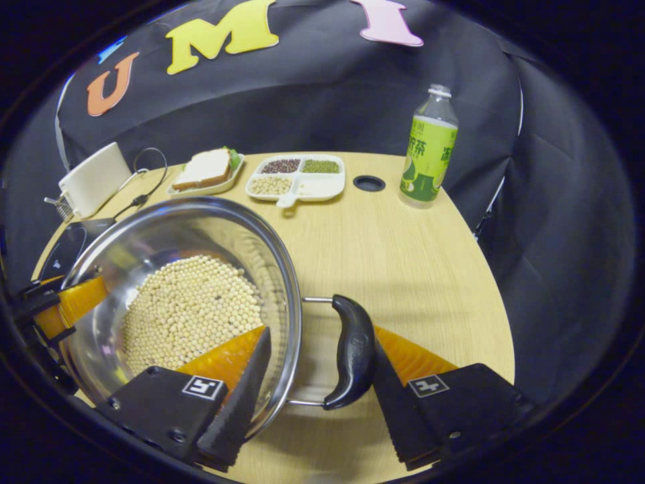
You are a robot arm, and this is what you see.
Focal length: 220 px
### Compute the depth of the bottle at 428,148 in camera coordinates. Answer in a sentence.
From the viewpoint of this photo, the bottle at 428,148 is 23.6 centimeters away.

### Depth estimate for the beans at 189,308, please. Answer in a sentence.
Along the camera's viewing axis, the beans at 189,308 are 18.3 centimeters out.

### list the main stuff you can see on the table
metal pot, sandwich on a plate, divided dish, bottle, white box-shaped device with a cable

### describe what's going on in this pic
Gripper fingers are around the black handle of a metal pot of pale beans on a wooden table, with a sandwich, a divided dish of beans and a green-labelled bottle behind it.

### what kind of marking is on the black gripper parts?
black and white square tags

### please estimate depth for the tray at 297,178
Answer in a sentence.
The z-distance from the camera to the tray at 297,178 is 35.0 centimeters.

